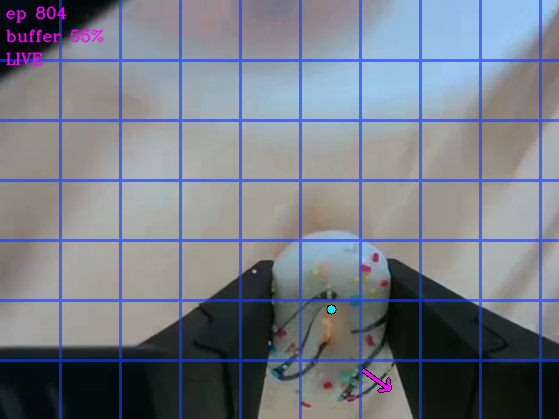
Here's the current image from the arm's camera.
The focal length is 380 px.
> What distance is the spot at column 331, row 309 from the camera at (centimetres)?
9.3
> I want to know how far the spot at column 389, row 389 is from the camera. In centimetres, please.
19.4
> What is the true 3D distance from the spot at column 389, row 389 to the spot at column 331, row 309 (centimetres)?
13.1
